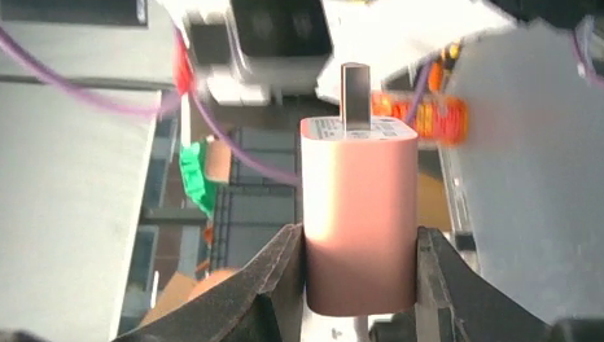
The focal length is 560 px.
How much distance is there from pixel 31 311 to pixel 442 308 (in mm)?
2745

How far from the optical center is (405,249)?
5.07 inches

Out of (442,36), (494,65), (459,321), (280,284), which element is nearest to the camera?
(459,321)

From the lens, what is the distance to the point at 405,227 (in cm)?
12.8

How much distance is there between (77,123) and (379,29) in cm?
273.7

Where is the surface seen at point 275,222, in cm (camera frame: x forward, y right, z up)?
(236.3, -10.0, -21.1)

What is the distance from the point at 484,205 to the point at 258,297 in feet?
2.281

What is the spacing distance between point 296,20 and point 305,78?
1.08 inches

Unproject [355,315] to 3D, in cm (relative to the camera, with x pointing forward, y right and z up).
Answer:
(13.1, 1.3, -3.4)

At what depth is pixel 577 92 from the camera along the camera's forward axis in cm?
50.8

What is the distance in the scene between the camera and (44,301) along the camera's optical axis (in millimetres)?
2544

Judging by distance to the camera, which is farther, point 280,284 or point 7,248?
point 7,248

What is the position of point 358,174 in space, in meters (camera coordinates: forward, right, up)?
(0.125, 0.013, -0.001)

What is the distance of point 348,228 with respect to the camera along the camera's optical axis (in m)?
0.128

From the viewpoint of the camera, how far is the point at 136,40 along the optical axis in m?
3.222

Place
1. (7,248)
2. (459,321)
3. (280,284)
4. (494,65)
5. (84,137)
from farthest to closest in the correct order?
(84,137)
(7,248)
(494,65)
(280,284)
(459,321)

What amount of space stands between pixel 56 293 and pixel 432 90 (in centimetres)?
213.2

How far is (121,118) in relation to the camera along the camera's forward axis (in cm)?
297.1

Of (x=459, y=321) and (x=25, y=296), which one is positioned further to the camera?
(x=25, y=296)

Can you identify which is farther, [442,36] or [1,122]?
[1,122]

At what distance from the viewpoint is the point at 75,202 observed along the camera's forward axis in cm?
275.1

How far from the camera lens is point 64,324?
2501 mm

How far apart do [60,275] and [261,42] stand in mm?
2602
